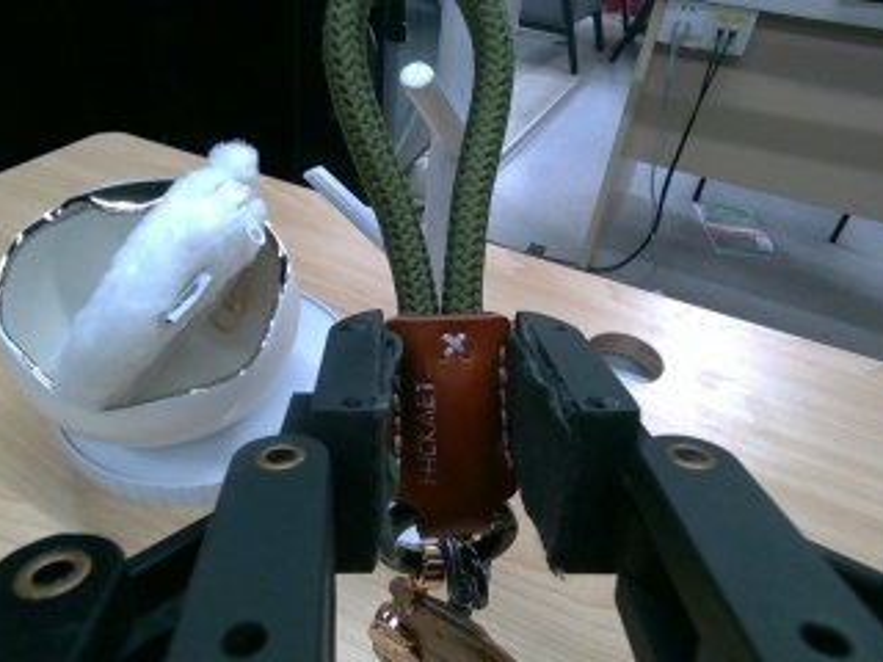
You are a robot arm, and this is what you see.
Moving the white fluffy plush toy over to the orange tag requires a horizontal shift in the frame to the right.
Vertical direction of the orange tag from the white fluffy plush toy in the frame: down
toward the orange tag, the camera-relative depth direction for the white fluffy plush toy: closer
